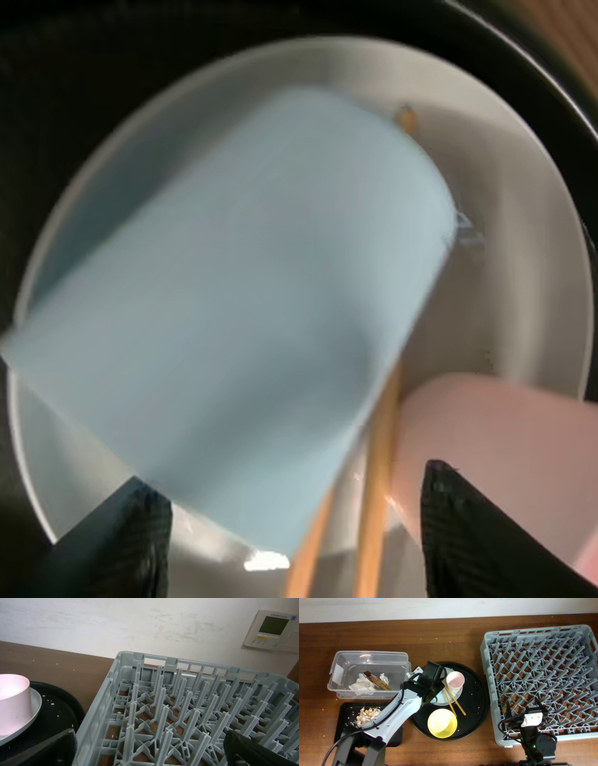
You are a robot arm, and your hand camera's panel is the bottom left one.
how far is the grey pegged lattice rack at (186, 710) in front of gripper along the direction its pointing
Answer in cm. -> 20.5 cm
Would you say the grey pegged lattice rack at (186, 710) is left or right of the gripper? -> right
